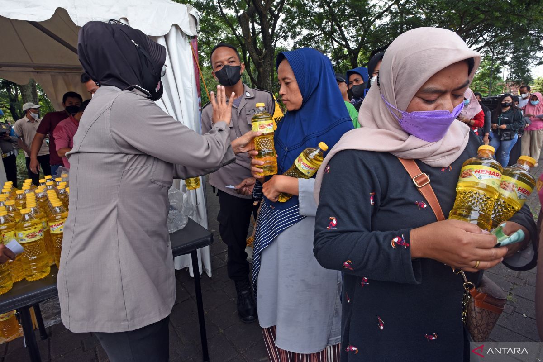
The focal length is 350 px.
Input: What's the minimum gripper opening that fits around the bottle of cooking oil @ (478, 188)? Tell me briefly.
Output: 0.09 meters or so.
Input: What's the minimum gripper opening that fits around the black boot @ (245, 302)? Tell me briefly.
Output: 0.09 meters or so.
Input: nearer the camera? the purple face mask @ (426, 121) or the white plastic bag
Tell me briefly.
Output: That would be the purple face mask.
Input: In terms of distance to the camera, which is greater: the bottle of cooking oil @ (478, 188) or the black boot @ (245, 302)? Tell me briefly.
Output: The black boot is the more distant one.
